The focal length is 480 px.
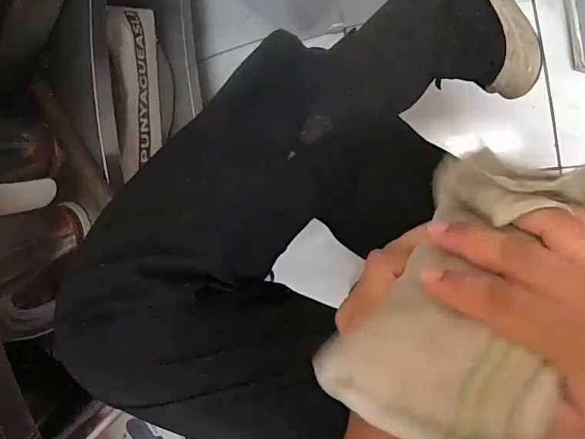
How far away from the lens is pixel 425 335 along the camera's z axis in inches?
7.64

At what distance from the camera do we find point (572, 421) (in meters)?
0.169

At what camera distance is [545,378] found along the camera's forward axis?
168mm

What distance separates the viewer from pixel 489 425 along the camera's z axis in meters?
0.158
